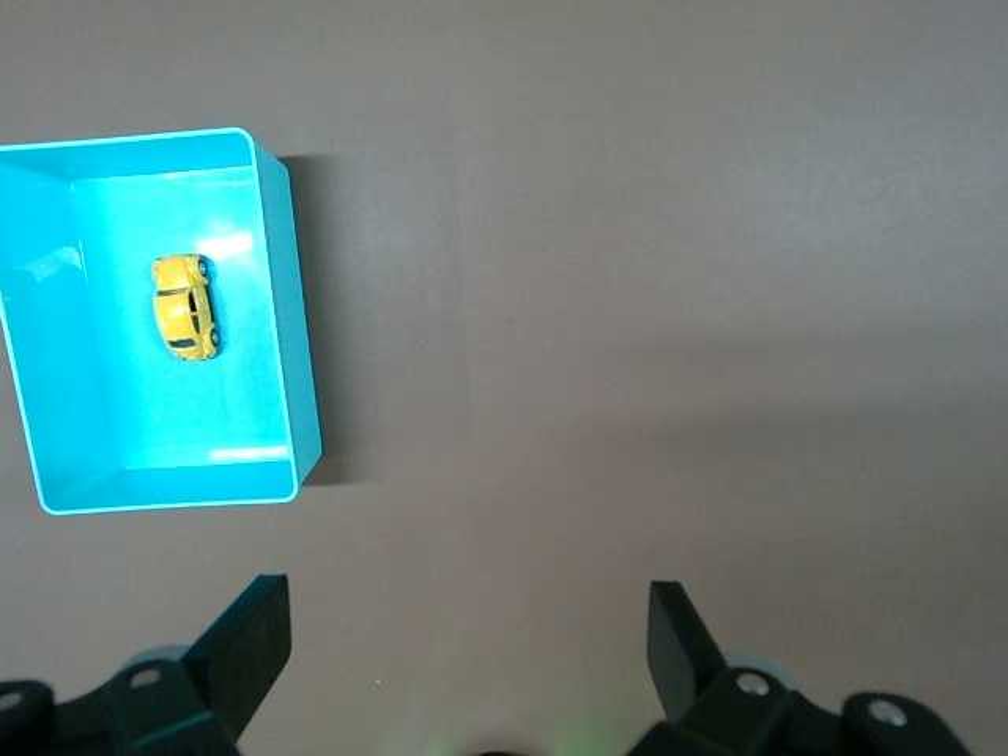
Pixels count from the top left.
I want to know how far the turquoise bin at <134, 426> is from the yellow beetle car at <183, 311>.
A: 25.6 in
B: 6.1 in
C: 3.0 in
D: 12.5 in
Answer: B: 6.1 in
How long is the yellow beetle car at <183, 311>?
A: 2.8 in
B: 4.0 in
Answer: B: 4.0 in
